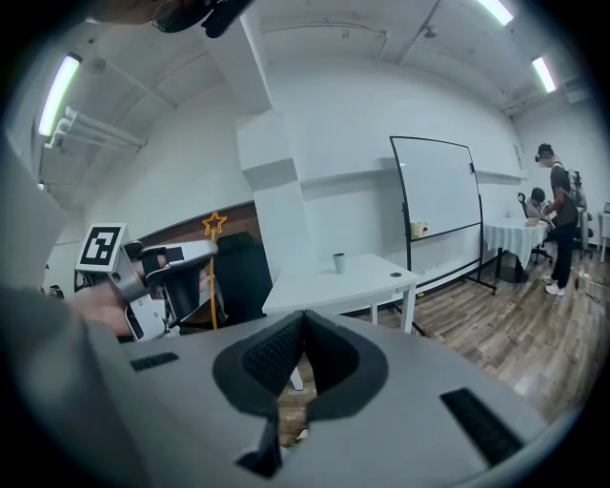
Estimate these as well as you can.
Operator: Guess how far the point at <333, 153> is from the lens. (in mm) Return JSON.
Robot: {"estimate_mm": 1107}
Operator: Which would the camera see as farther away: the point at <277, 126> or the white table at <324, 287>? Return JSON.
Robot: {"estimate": "point at <277, 126>"}
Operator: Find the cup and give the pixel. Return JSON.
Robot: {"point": [340, 264]}
